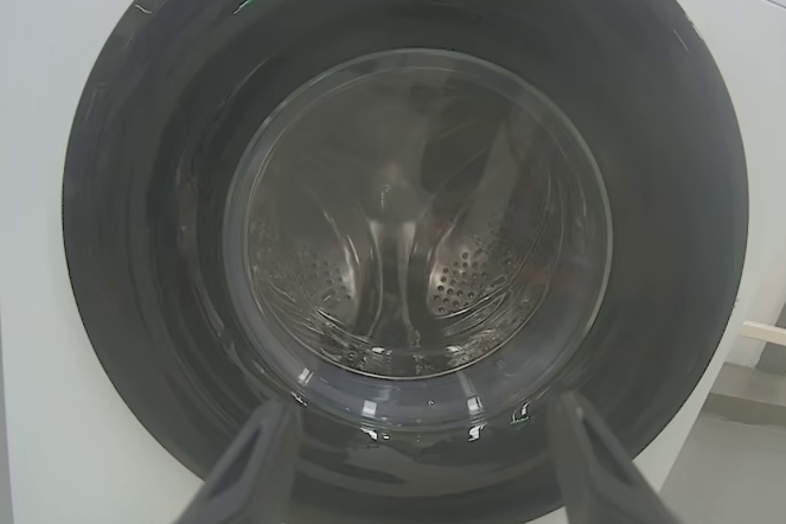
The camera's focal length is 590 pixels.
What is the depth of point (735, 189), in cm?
40.8
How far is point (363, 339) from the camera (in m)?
0.519
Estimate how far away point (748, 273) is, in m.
0.498
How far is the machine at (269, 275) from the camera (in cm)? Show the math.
Actual size ≈ 59.3 cm
Opposite edges: (0, 275), (761, 275)
Size in the image = 761 - 0 = 761 px
Depth = focal length × actual size / size in the image = 590 × 59.3 / 761 = 46.0 cm
